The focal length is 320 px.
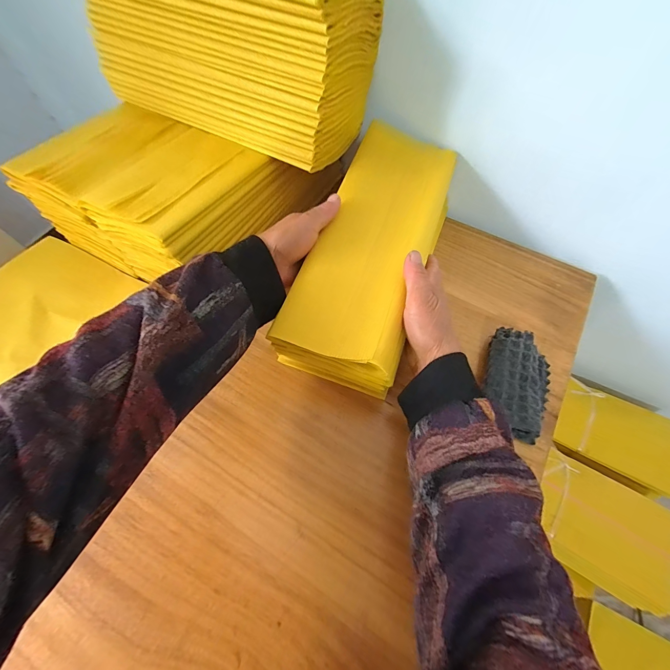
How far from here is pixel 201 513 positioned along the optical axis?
1.012 feet

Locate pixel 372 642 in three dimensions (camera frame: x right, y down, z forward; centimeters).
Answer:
(3.1, 25.4, 26.3)

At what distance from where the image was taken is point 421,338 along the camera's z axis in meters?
0.287

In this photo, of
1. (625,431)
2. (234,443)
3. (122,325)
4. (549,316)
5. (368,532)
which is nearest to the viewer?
(122,325)

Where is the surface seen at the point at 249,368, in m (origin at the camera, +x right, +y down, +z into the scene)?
(-0.102, 0.039, 0.377)

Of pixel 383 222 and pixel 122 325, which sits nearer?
pixel 122 325

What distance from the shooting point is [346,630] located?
0.881ft

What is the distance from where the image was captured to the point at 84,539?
0.654ft

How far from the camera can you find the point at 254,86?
33.8 cm

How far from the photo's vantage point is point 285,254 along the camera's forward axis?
304 mm

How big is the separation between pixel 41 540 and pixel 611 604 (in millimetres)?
956

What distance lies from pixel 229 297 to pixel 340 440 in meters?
0.189

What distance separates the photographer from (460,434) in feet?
0.774

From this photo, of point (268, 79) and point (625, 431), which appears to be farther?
point (625, 431)

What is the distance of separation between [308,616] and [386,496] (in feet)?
0.387

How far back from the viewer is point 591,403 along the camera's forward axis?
0.544 m

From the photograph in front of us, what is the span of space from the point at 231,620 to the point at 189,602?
40 millimetres

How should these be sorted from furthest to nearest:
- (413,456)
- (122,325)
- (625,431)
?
(625,431), (413,456), (122,325)

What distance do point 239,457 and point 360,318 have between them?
0.630 feet

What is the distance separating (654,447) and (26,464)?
2.580ft

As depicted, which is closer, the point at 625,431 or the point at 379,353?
the point at 379,353

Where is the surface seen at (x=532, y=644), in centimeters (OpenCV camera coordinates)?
(10.9, 17.0, 17.5)

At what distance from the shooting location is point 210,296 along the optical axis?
0.253 metres
